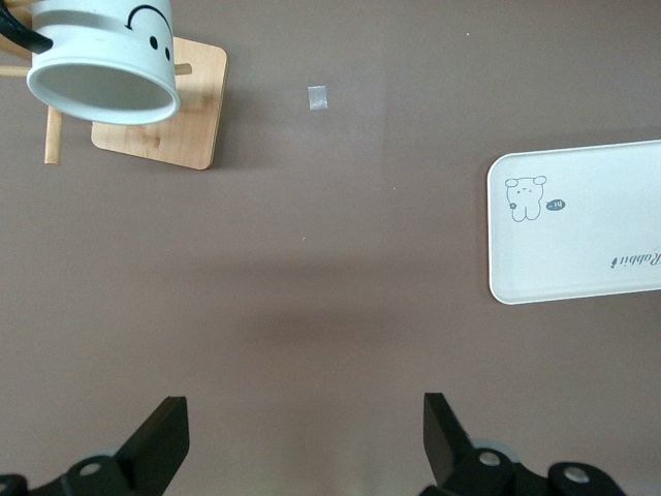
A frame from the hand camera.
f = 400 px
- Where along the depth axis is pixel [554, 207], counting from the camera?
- Looks like 574 millimeters.
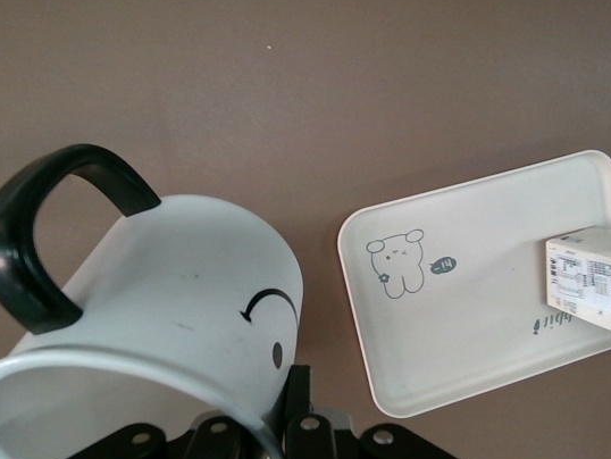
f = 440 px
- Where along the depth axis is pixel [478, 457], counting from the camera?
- Looks like 475 millimeters.
